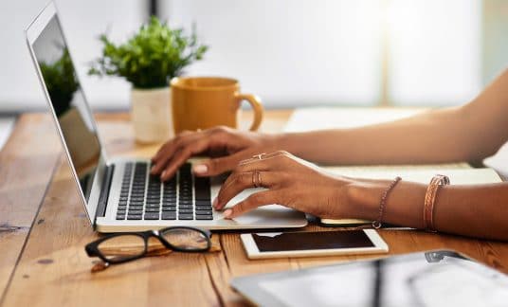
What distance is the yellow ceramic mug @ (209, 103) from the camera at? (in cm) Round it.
~165 cm.
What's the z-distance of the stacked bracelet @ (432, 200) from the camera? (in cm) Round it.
~130 cm.
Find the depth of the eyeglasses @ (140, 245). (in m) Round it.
~1.26 m.
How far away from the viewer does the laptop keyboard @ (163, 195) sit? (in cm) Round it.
~142 cm.
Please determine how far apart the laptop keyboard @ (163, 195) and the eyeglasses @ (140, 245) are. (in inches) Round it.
~7 in.
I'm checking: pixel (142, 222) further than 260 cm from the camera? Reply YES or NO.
NO.
